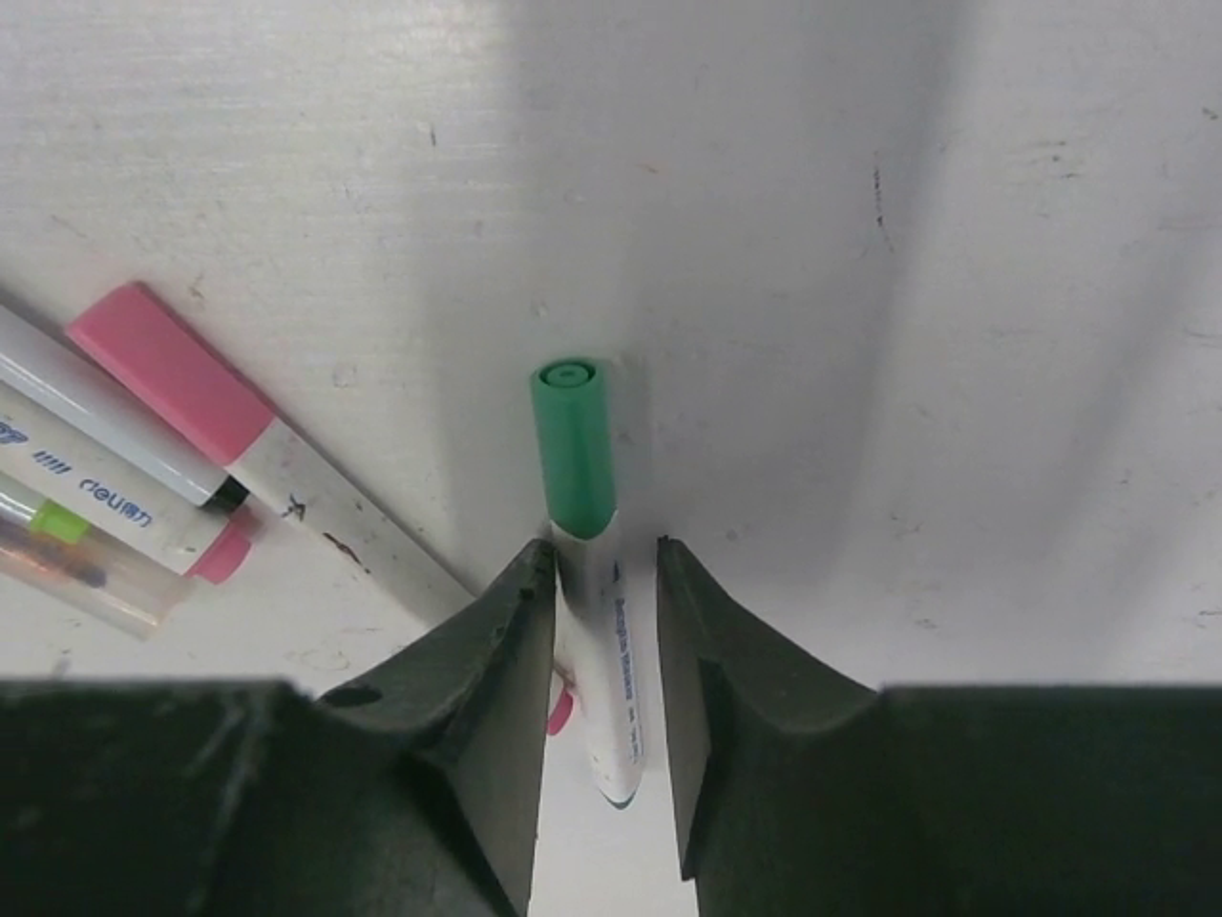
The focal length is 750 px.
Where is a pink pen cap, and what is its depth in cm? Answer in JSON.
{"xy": [128, 333], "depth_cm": 11.3}
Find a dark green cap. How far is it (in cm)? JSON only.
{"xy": [566, 390], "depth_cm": 11.8}
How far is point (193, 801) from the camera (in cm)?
3.2
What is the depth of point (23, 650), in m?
0.17
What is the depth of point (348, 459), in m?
0.14
